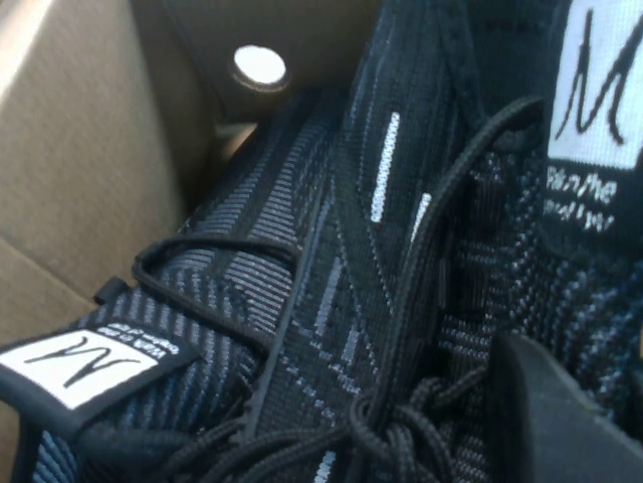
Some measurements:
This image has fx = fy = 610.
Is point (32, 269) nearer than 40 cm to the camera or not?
yes

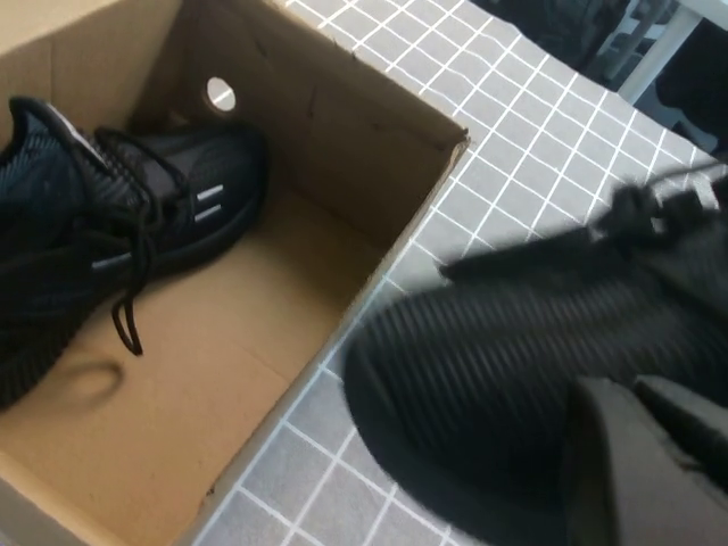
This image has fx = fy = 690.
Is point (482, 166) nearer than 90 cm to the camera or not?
yes

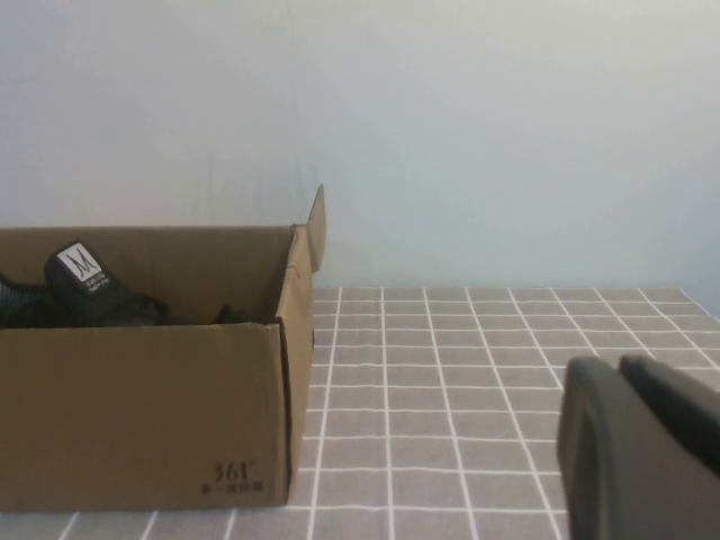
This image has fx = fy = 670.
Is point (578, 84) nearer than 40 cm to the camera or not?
no

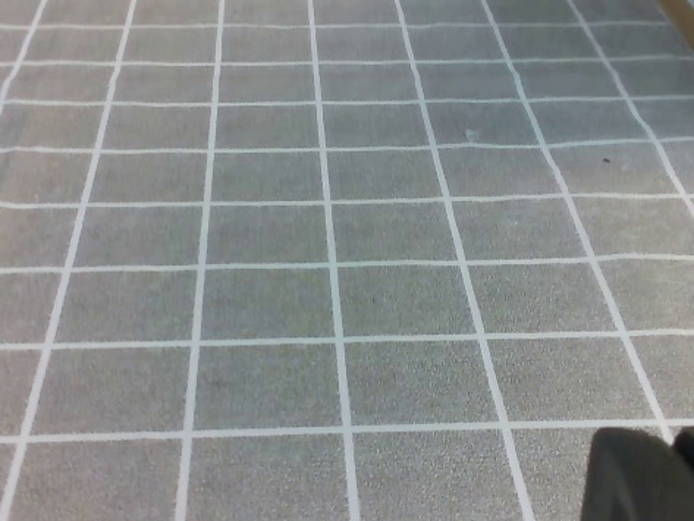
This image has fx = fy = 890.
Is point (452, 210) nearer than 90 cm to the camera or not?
yes

